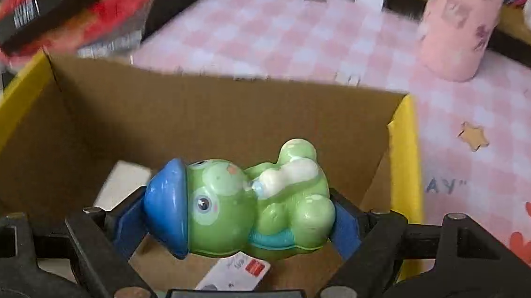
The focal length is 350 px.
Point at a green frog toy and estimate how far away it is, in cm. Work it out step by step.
Pixel: (248, 202)
Edges: (147, 223), (328, 191)
Size in the image = sqrt((328 - 147)**2 + (223 - 191)**2) = 184 px
Physical size ~ 6.5 cm
Depth = focal length * physical size / size in the image = 350 * 6.5 / 184 = 12.4 cm
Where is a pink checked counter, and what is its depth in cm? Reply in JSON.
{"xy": [294, 29], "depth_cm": 42.7}
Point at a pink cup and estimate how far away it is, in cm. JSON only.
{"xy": [466, 0], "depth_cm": 28.3}
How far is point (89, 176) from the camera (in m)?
0.29
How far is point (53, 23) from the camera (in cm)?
42.4
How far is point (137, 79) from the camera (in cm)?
21.6
